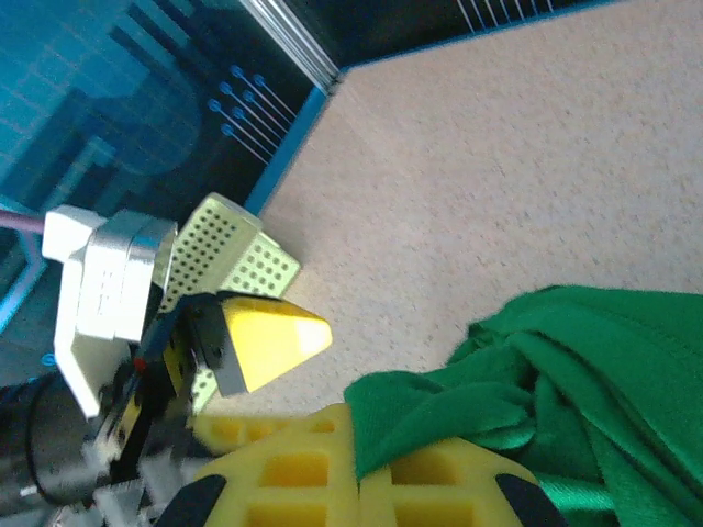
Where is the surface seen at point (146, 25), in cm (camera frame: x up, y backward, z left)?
(35.6, -62.5, 30.3)

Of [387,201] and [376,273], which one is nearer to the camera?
[376,273]

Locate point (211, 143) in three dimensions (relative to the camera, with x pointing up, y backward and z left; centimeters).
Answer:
(20.9, -71.7, 23.7)

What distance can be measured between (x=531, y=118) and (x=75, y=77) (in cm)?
58.8

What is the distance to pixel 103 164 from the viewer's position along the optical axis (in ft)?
2.03

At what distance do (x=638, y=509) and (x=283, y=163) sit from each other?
0.73 meters

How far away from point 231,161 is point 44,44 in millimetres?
290

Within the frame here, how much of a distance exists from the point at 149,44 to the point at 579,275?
2.154 feet

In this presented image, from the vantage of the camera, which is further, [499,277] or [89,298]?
[499,277]

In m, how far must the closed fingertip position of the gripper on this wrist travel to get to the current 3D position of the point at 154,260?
0.10

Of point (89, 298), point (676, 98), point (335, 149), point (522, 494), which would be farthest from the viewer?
point (335, 149)

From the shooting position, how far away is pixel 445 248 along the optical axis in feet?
1.41

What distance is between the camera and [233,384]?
25.3 centimetres

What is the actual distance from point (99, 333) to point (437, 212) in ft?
1.19

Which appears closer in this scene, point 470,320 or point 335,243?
point 470,320

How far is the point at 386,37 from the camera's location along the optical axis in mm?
694

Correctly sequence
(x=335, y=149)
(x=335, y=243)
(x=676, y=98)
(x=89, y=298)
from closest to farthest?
(x=89, y=298) < (x=676, y=98) < (x=335, y=243) < (x=335, y=149)

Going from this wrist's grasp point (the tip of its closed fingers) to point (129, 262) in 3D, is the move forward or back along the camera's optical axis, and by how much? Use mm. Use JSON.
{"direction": "forward", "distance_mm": 60}

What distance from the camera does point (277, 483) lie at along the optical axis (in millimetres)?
71

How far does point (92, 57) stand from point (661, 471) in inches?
28.98

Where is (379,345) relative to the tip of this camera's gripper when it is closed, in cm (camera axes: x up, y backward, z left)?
(-4.1, -32.8, -2.4)

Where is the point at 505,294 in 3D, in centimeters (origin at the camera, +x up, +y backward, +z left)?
(-2.3, -36.2, -12.9)

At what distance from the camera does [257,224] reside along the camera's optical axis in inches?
20.37

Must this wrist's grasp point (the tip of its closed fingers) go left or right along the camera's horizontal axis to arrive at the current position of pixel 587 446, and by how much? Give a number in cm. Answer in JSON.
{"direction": "right", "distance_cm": 4.7}

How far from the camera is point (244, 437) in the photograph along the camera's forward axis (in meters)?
0.15

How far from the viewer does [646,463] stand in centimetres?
8.0

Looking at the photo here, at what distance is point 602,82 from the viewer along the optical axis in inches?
16.04
